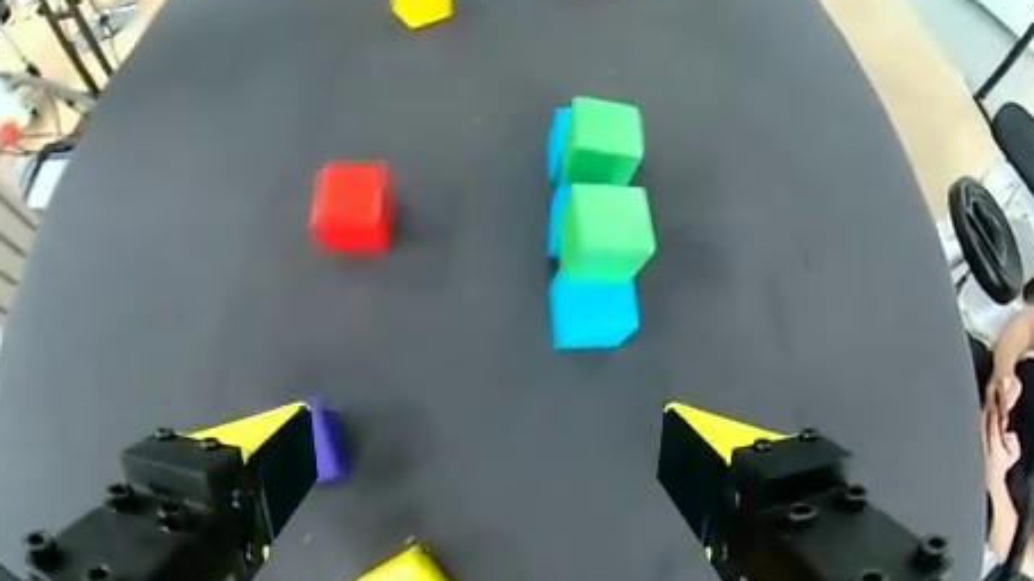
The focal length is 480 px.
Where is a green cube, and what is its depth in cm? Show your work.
Location: (609, 238)
Endpoints: (608, 185), (608, 281)
Apparent size = 281 − 185 = 96 px
Real size ≈ 3.7 cm
Distance = focal length × real size / apparent size = 480 × 3.7 / 96 = 18.5 cm
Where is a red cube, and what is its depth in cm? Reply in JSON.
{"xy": [349, 219], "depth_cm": 20.1}
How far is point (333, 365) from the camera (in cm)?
19.8
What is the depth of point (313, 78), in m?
0.28
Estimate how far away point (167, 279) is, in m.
0.20
